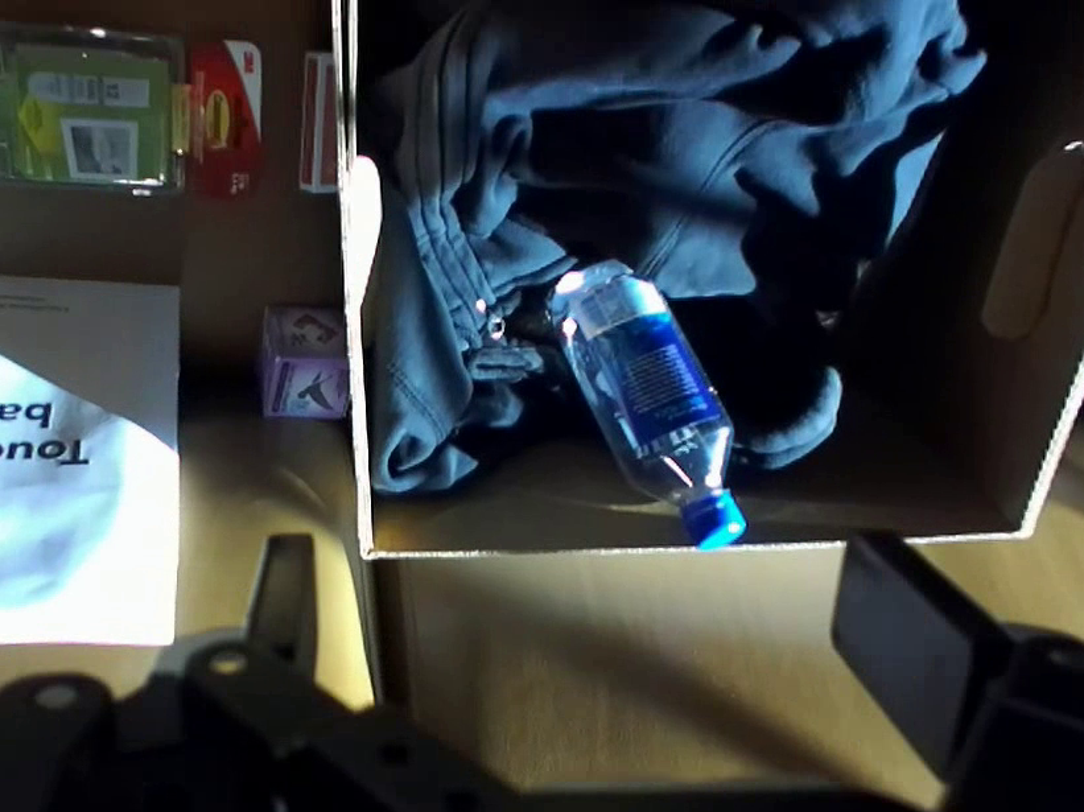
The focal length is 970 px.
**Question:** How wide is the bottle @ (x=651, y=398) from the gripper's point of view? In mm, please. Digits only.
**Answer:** 66

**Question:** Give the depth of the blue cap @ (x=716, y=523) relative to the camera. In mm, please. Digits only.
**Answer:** 541

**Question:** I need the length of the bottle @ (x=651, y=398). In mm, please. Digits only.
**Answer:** 184

